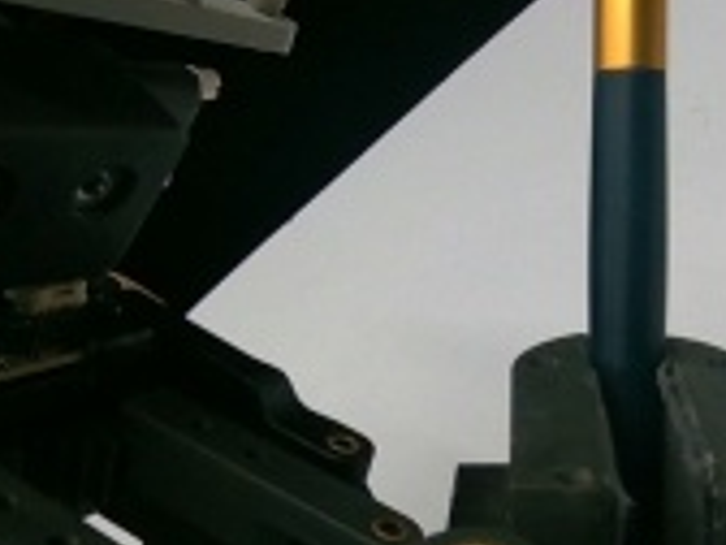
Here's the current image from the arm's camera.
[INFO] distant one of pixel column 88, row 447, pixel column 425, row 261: pixel column 425, row 261
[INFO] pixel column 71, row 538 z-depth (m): 0.09
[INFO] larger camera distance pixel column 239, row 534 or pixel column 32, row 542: pixel column 239, row 534
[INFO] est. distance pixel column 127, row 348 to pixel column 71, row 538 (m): 0.04
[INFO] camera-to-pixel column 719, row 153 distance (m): 0.32
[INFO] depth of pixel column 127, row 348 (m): 0.13
